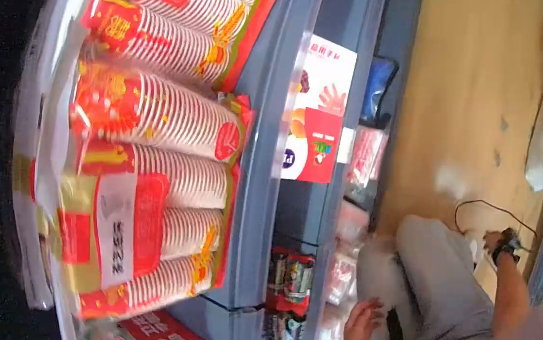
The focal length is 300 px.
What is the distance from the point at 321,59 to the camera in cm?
51.4

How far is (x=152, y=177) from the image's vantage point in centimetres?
21.3

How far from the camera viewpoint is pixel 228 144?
0.271 metres

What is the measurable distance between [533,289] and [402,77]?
885 mm

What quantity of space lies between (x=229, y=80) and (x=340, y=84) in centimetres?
30.6

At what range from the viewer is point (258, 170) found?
31.8 cm

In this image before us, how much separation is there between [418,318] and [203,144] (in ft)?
1.777

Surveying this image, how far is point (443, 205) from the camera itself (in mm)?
926

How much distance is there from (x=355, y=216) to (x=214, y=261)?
0.692 metres

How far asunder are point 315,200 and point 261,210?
29.8cm

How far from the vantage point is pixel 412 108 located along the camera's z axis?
97.2 centimetres

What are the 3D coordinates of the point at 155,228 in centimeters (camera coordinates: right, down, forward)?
(-9.4, 4.4, 22.1)

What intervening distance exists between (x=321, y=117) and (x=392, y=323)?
0.451 metres

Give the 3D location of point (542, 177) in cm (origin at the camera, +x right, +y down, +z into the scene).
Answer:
(87.6, 2.6, 67.3)

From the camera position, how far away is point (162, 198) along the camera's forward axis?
22.4 centimetres

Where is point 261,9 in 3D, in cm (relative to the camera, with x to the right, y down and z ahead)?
(-2.0, -16.8, 28.6)

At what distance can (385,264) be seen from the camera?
0.663 meters

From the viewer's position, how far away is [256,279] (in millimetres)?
339
